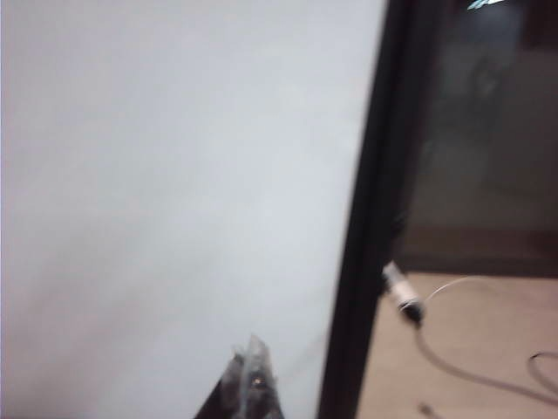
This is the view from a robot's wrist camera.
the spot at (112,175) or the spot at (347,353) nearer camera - The spot at (112,175)
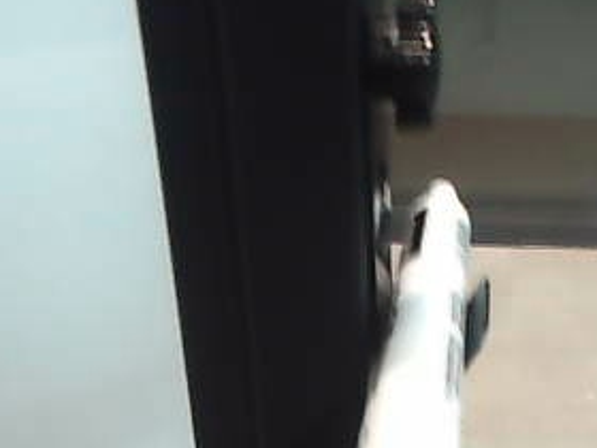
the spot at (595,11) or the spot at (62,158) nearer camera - The spot at (62,158)
